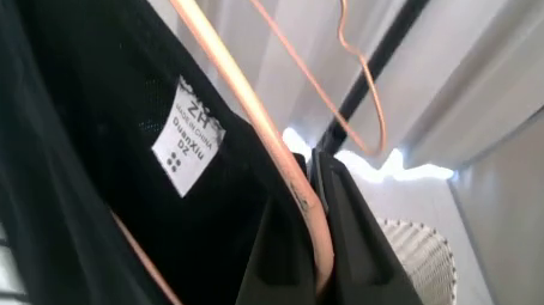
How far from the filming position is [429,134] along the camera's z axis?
137.1 cm

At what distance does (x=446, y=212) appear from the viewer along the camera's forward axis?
149.9 centimetres

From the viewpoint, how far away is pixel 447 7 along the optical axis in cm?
94.6

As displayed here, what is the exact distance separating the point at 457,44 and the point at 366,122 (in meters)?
0.36

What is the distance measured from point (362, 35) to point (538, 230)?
0.89 m

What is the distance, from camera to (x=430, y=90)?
3.812 feet

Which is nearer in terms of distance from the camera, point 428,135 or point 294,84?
point 294,84

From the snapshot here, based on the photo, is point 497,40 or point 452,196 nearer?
point 497,40

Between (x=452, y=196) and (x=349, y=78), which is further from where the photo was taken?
(x=452, y=196)

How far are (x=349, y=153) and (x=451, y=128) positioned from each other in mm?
359

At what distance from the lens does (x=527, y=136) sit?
1325 millimetres

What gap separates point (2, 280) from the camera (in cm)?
98.3

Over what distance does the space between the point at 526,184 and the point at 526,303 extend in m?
0.40

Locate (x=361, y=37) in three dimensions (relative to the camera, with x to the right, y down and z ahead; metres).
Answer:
(0.229, -0.293, 1.003)

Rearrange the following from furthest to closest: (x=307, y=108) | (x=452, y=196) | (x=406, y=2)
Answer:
(x=452, y=196), (x=307, y=108), (x=406, y=2)

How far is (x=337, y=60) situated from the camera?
104.6 centimetres

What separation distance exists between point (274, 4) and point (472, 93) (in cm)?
69.7

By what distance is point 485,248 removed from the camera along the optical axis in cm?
141.1

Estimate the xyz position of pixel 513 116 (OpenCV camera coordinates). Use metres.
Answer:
(0.819, -0.121, 1.302)

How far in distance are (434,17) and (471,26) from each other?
10.7 centimetres

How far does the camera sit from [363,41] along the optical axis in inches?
39.95

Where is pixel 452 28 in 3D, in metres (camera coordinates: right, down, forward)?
(0.459, -0.316, 0.993)

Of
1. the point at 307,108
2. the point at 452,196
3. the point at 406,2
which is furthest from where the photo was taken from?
the point at 452,196
